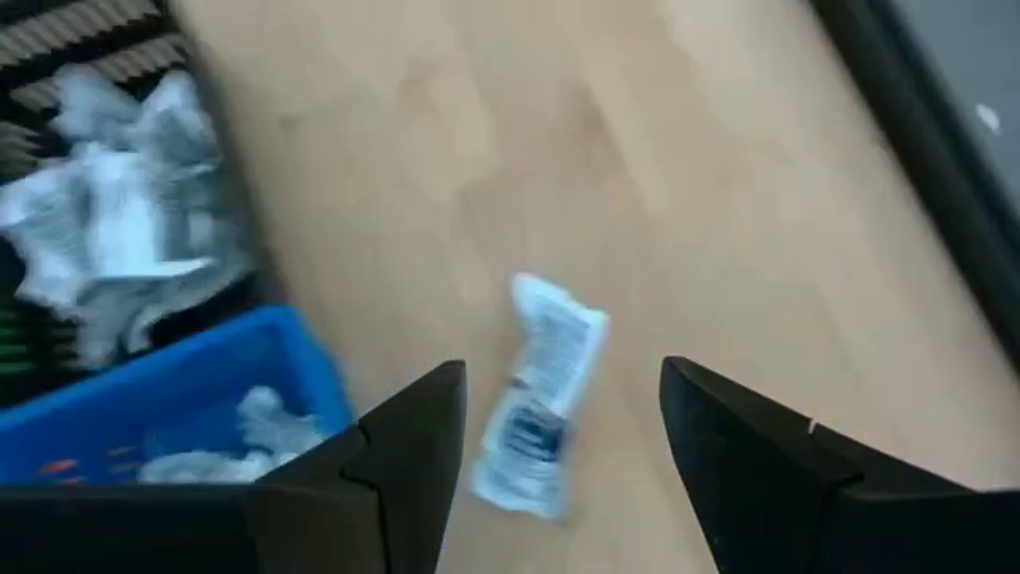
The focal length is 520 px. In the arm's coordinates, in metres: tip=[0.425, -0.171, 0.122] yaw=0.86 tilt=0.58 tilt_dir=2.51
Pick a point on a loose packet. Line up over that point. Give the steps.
Loose packet: pixel (539, 397)
Going straight down, the gripper lands at: (548, 389)
Offset right in the picture ~ -0.004 m
Offset up in the picture ~ -0.003 m
Picture right, in the arm's axes = (cos(yaw), sin(yaw)) = (cos(0.86), sin(0.86)) = (0.652, 0.758)
Picture up, in the arm's axes = (-sin(yaw), cos(yaw)) = (-0.758, 0.652)
Move = offset right * picture right + offset up * picture up = -0.004 * (0.652, 0.758) + (-0.003) * (-0.758, 0.652) = (0.000, -0.005) m
New position = tip + move = (0.425, -0.171) + (0.000, -0.005) = (0.425, -0.176) m
Distance to move = sqrt(0.000**2 + (-0.005)**2) = 0.005 m
Lined up to begin with (within 0.02 m)? 0.005 < 0.02, so yes
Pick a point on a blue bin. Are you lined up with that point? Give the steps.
Blue bin: pixel (176, 405)
Going straight down, the gripper lands at: (548, 389)
Offset right in the picture ~ -0.151 m
Offset up in the picture ~ -0.007 m
Picture right, in the arm's axes = (cos(yaw), sin(yaw)) = (cos(0.86), sin(0.86)) = (0.652, 0.758)
Picture up, in the arm's axes = (-sin(yaw), cos(yaw)) = (-0.758, 0.652)
Move = offset right * picture right + offset up * picture up = -0.151 * (0.652, 0.758) + (-0.007) * (-0.758, 0.652) = (-0.093, -0.119) m
New position = tip + move = (0.425, -0.171) + (-0.093, -0.119) = (0.332, -0.290) m
Distance to move = sqrt((-0.093)**2 + (-0.119)**2) = 0.151 m
Lined up (within 0.02 m)? 0.151 >= 0.02, so no
